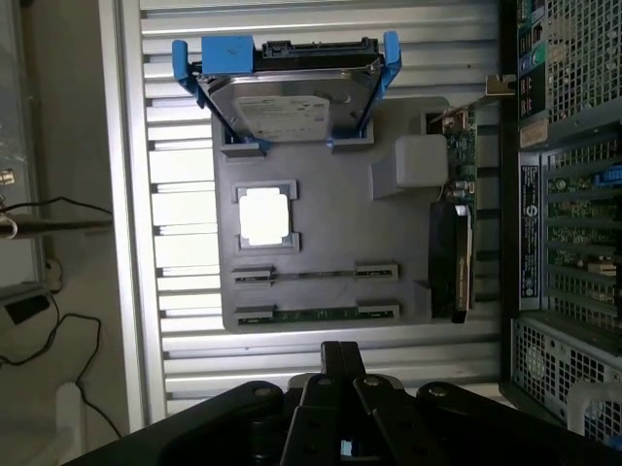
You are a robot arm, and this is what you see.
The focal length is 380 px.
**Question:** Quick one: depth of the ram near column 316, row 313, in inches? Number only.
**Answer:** 13.8

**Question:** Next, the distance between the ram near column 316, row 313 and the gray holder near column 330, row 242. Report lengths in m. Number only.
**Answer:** 0.066

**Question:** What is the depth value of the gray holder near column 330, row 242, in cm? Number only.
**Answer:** 35.0

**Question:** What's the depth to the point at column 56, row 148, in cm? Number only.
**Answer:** 116.9

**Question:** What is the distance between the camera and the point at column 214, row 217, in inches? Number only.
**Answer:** 14.0

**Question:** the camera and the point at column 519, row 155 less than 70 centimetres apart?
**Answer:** Yep

